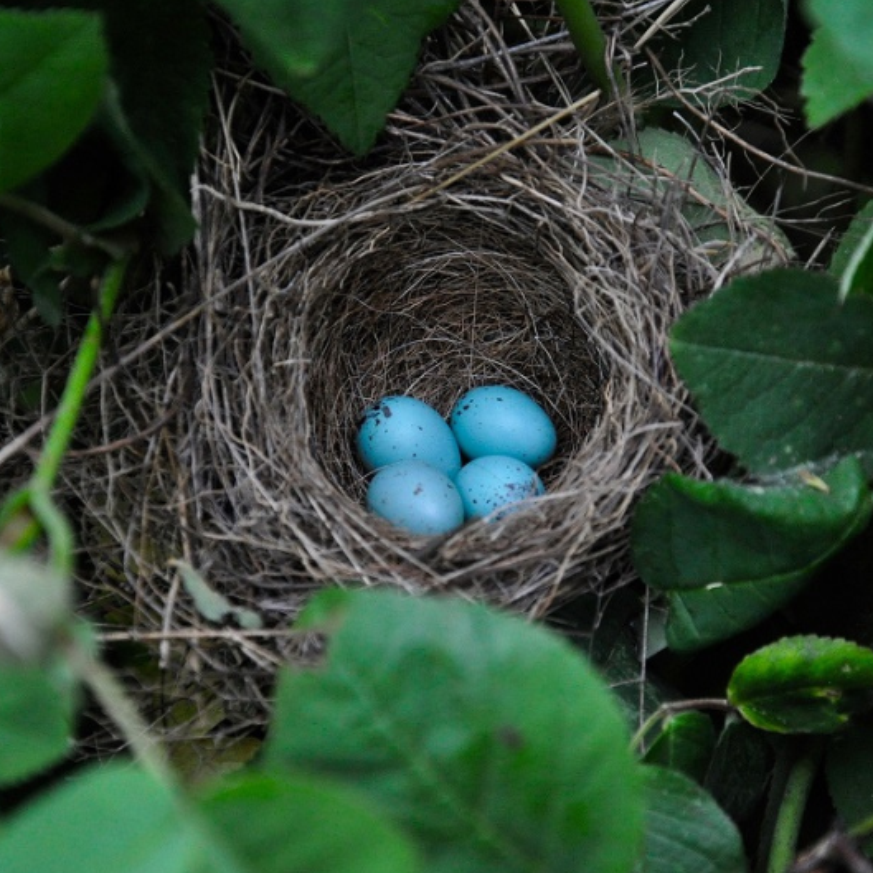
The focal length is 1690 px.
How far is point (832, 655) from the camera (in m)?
0.342
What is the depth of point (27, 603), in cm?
22.9
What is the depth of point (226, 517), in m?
0.405
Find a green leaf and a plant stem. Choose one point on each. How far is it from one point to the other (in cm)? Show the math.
Green leaf: pixel (809, 370), depth ~ 34.1 cm
Plant stem: pixel (78, 382), depth ~ 32.1 cm
Offset in the image plane ~ 14.3 cm
Depth offset = 34.1 - 32.1 = 2.0 cm
Straight-line distance = sqrt(offset in the image plane**2 + depth offset**2) = sqrt(14.3**2 + 2.0**2) = 14.4 cm
